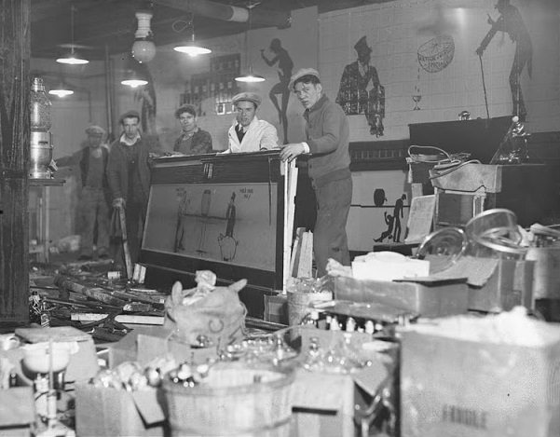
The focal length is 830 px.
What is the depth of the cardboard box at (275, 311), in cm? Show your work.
Endpoints: (280, 293), (280, 324)
Actual size: about 30.2 cm
Size in pixels = 324 - 293 = 31 px
Distance from the camera = focal length * actual size / size in pixels = 830 * 30.2 / 31 = 808.6 cm
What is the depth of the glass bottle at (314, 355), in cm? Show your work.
Endpoints: (317, 338), (310, 370)
Actual size: about 18.8 cm
Size in pixels = sqrt((317 - 310)^2 + (370 - 338)^2) = 33 px
Distance from the camera = focal length * actual size / size in pixels = 830 * 18.8 / 33 = 472.8 cm
